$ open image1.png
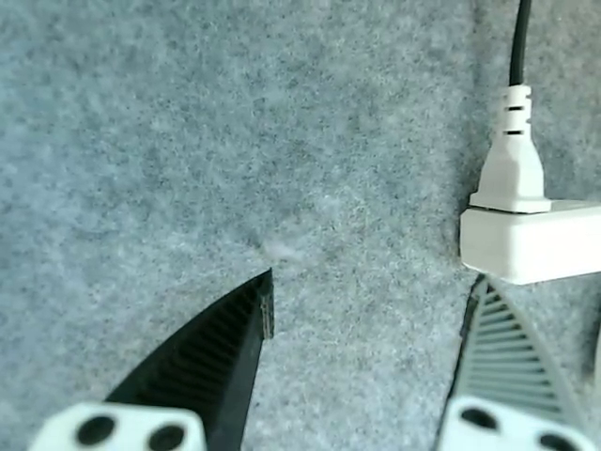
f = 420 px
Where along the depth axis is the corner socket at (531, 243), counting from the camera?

Roughly 12.5 cm from the viewpoint.

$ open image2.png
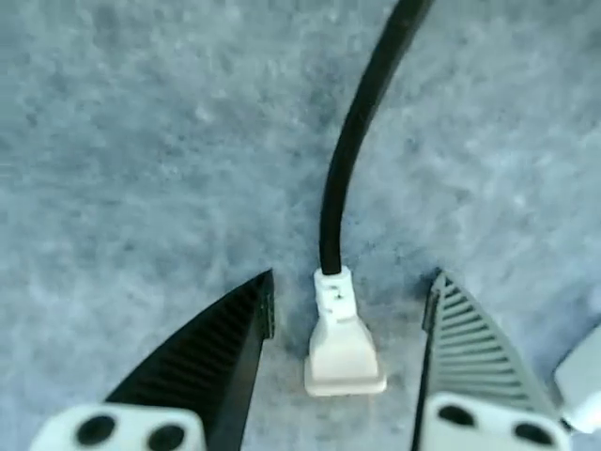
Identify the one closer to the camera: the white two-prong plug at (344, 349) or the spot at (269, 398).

Looks like the white two-prong plug at (344, 349).

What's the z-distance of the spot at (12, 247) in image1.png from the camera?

Close to 12.2 cm.

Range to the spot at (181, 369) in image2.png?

Close to 8.9 cm.

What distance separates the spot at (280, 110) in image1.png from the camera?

It's 13.4 cm away.

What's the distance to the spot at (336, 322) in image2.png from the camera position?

I'd estimate 11.5 cm.

